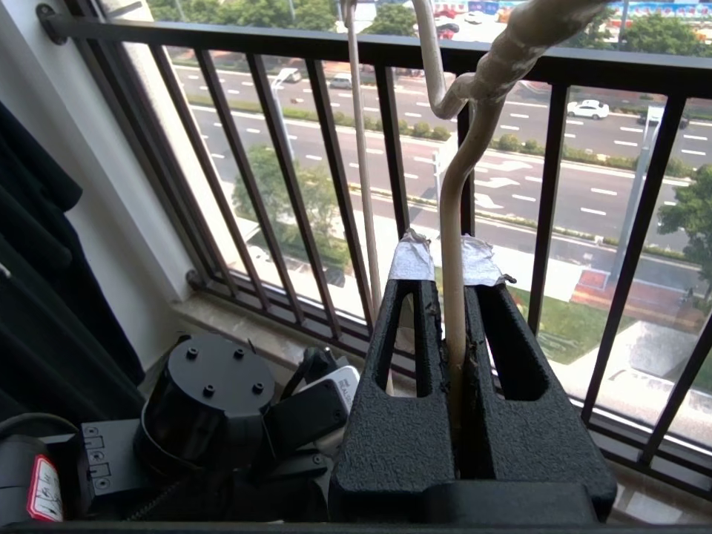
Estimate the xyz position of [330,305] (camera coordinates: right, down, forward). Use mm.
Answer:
(-58, 99, 1272)

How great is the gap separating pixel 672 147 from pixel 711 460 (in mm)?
626

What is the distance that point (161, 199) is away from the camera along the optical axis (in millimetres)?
1395

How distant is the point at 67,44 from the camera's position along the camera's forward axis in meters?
1.11

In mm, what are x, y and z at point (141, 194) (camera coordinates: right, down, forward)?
(-565, -194, 1344)

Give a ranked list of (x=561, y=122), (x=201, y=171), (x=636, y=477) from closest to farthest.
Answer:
(x=561, y=122) → (x=636, y=477) → (x=201, y=171)

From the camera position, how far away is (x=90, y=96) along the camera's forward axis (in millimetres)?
1177

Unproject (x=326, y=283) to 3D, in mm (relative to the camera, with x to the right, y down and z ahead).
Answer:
(-67, 42, 1253)

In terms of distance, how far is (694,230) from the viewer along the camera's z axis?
23.75 inches

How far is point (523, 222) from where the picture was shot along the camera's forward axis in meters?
0.77

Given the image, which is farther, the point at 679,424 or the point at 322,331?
the point at 322,331

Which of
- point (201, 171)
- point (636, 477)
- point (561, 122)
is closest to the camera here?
point (561, 122)

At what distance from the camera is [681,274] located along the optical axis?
65.2 cm

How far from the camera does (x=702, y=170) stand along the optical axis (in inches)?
21.76

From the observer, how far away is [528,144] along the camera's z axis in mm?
680

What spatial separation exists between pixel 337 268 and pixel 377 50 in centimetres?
61.6

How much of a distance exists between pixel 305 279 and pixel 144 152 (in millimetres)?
529

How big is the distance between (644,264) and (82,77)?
48.37 inches

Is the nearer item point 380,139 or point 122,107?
point 380,139

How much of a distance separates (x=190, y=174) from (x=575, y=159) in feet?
3.27

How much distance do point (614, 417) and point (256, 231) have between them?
3.112 feet

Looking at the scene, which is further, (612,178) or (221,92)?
(221,92)

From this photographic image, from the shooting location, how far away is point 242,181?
115.8cm
